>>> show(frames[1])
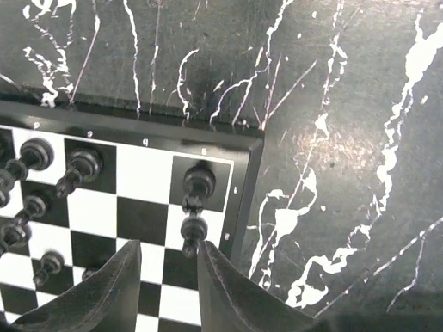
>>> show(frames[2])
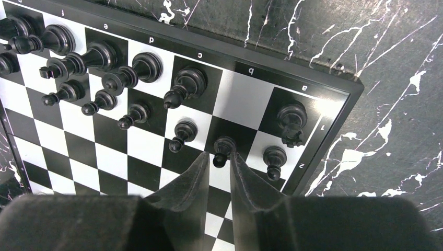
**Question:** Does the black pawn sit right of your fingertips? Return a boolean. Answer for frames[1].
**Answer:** False

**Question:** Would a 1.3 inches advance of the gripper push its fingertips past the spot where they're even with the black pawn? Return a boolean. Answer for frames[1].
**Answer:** False

